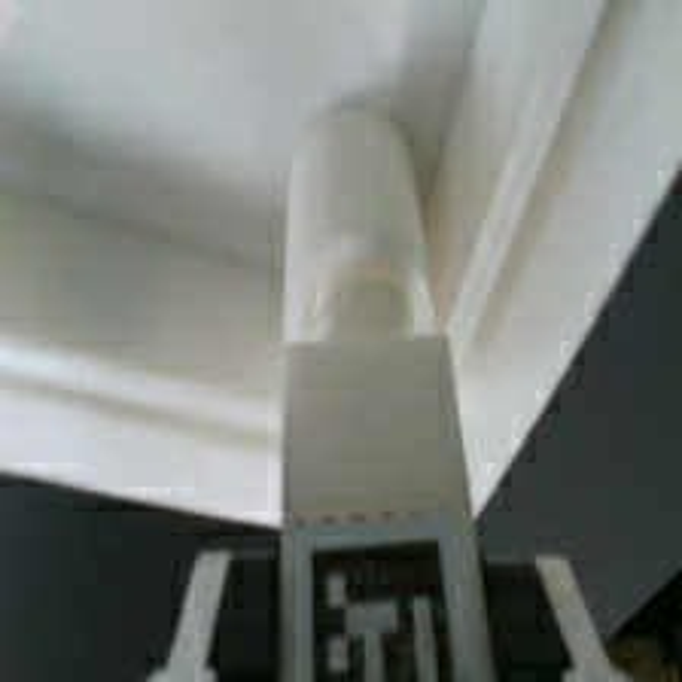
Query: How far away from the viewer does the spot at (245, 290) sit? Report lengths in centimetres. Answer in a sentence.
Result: From the viewpoint of this photo, the spot at (245, 290) is 12.9 centimetres away.
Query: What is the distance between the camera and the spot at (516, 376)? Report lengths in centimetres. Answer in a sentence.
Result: From where the picture was taken, the spot at (516, 376) is about 11.7 centimetres away.
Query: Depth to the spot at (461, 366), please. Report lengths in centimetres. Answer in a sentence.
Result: The distance from the camera to the spot at (461, 366) is 11.6 centimetres.
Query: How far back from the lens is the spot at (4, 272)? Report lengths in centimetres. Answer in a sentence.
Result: From the viewpoint of this photo, the spot at (4, 272) is 10.9 centimetres away.
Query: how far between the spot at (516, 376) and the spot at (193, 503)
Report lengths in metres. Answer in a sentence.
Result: The vector from the spot at (516, 376) to the spot at (193, 503) has a length of 0.090 metres.
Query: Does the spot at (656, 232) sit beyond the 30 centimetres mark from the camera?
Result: no
